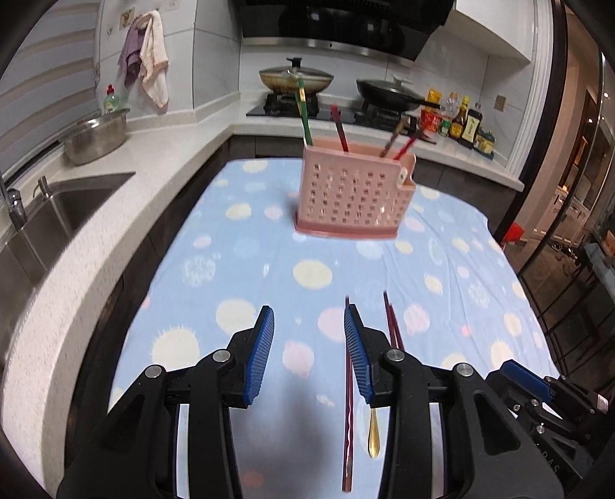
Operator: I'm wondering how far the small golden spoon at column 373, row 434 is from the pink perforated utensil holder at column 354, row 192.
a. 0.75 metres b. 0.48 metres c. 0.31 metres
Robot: c
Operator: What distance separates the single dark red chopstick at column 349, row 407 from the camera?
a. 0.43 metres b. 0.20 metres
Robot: b
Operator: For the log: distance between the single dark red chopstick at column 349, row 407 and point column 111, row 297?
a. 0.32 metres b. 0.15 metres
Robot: a
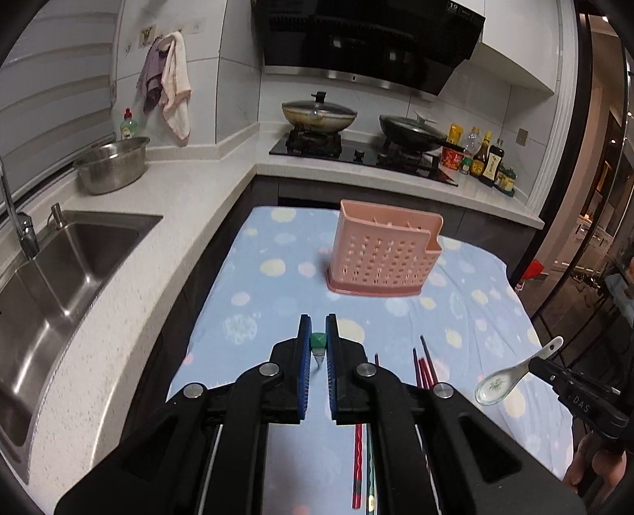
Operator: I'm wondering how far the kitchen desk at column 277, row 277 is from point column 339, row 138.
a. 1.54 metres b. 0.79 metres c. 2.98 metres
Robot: b
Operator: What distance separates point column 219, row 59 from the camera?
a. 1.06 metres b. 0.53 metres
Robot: b
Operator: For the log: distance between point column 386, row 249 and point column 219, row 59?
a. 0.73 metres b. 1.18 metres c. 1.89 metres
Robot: a
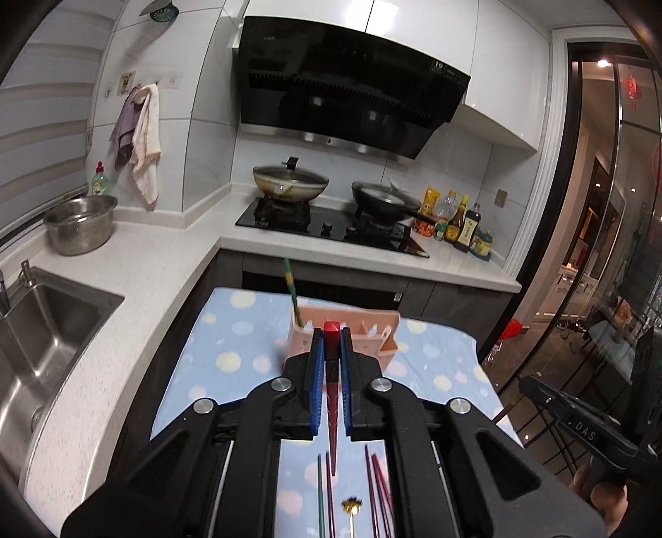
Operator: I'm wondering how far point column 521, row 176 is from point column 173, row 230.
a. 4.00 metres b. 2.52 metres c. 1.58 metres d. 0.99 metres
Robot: c
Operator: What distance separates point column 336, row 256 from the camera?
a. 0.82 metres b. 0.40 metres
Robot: a
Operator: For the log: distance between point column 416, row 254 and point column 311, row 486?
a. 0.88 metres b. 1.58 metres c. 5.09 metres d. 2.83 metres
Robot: a
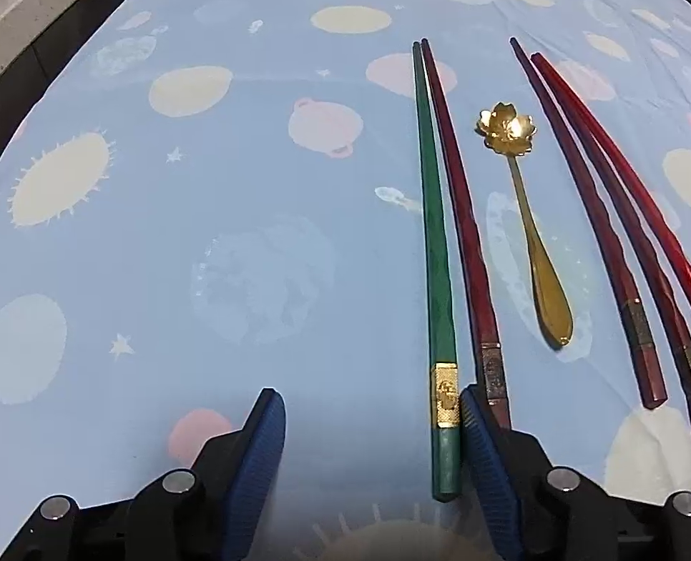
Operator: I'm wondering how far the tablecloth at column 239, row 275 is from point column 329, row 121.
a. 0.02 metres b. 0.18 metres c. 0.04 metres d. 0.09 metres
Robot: d
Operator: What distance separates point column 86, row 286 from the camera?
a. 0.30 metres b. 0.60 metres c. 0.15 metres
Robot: c
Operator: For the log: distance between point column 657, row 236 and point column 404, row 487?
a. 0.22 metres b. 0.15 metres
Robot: b
